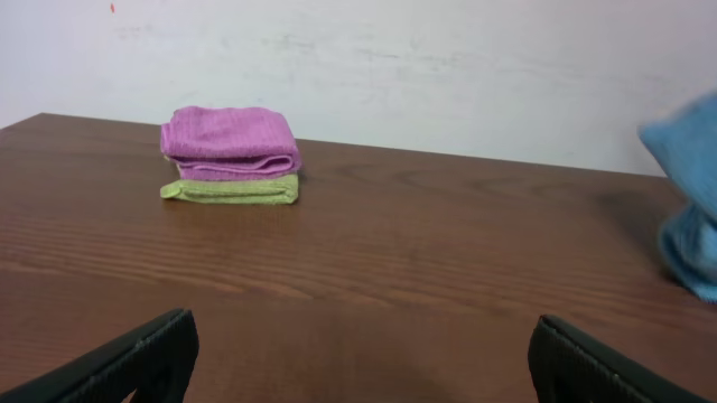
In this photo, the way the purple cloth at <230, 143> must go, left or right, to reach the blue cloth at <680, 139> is right.
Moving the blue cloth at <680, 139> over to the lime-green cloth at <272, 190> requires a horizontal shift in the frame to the left.
